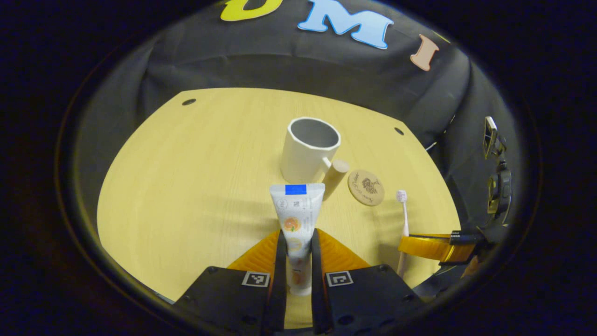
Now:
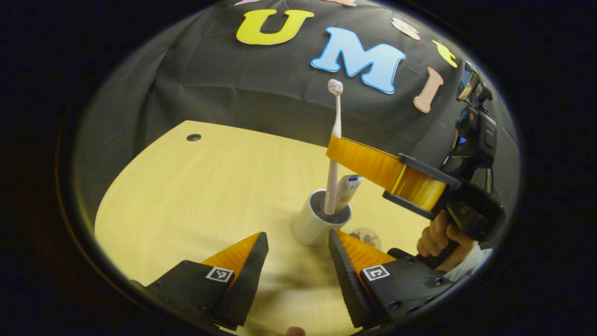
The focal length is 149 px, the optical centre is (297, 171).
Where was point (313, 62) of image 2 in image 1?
[300, 25]
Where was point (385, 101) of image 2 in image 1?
[380, 55]
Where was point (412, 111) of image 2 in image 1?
[411, 66]
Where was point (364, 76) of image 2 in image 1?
[353, 34]
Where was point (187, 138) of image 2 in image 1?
[183, 103]
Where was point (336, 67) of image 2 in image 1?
[324, 27]
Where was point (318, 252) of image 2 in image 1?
hidden
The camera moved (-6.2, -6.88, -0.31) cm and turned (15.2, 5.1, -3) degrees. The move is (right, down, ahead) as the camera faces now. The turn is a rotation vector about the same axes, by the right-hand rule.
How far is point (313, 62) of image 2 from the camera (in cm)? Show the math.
In image 1: (300, 25)
Lens distortion: too large to triangulate
Depth by eye ≈ 46.3 cm
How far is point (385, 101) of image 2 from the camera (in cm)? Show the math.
In image 1: (380, 55)
Lens distortion: too large to triangulate
Depth by eye ≈ 54.7 cm
